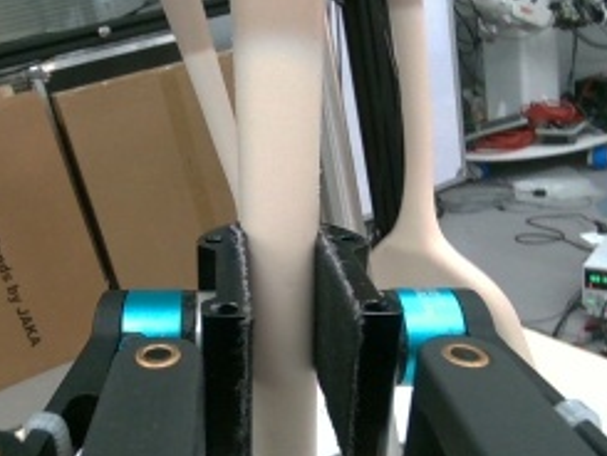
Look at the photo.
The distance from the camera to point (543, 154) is 260 centimetres.
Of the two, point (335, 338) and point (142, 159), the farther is point (142, 159).
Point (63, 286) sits 173 centimetres from the camera.
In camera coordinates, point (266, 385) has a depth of 10 centimetres.
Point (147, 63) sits 188 centimetres from the camera.
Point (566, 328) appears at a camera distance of 154 centimetres.
